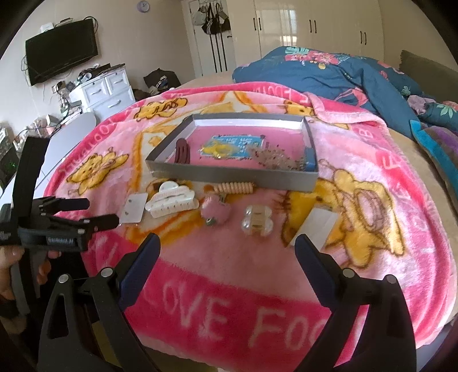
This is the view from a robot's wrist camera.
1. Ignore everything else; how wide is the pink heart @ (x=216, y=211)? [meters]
0.038 m.
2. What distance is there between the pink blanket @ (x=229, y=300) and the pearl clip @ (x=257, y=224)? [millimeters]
90 mm.
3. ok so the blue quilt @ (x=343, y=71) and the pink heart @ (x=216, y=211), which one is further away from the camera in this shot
The blue quilt.
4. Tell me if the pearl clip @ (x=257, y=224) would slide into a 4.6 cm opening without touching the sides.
Yes.
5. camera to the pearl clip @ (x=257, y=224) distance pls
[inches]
7.6 in.
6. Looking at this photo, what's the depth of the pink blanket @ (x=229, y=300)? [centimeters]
15.6 cm.
